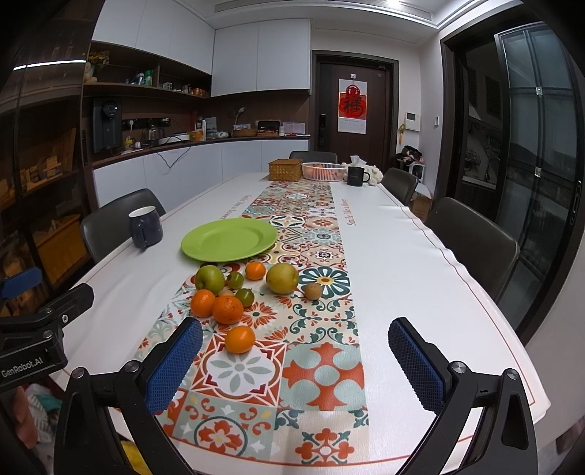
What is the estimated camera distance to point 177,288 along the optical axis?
353mm

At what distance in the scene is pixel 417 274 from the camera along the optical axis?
40.3 cm

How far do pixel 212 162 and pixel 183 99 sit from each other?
801 mm

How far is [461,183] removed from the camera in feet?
5.368

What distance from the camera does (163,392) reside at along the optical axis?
0.204ft

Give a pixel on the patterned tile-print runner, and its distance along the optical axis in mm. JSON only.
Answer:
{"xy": [314, 256], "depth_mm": 460}

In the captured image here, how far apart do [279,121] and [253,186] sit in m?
1.527

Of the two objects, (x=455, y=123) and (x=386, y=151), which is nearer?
(x=455, y=123)

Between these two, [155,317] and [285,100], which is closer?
[155,317]

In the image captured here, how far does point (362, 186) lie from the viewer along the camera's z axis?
1108 millimetres

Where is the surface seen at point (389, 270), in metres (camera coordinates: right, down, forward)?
(0.182, 0.038, 0.414)

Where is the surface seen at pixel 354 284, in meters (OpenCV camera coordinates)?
(0.101, 0.057, 0.376)

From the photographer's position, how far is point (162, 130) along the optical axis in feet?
4.914

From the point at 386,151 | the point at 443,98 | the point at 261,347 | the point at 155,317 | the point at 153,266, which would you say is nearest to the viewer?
the point at 261,347

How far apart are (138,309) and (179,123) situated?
229.5cm

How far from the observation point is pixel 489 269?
0.367 meters

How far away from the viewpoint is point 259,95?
1.978 meters

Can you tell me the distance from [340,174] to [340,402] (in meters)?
1.159
